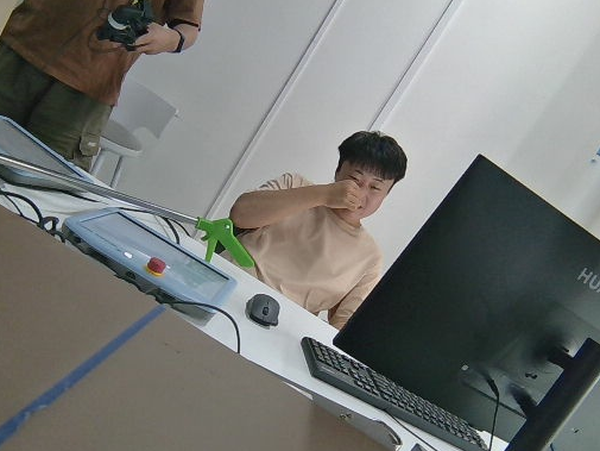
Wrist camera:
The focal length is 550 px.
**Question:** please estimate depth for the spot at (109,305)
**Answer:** 0.57 metres.

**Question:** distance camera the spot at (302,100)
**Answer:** The camera is 2.49 metres from the spot at (302,100).

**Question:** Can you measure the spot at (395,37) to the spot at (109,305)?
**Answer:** Just about 2.16 metres.

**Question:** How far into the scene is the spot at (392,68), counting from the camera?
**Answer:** It's 2.45 metres away.

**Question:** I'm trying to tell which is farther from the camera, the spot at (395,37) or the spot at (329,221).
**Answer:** The spot at (395,37) is further away.

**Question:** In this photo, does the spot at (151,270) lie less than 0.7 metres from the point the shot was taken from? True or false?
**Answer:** false

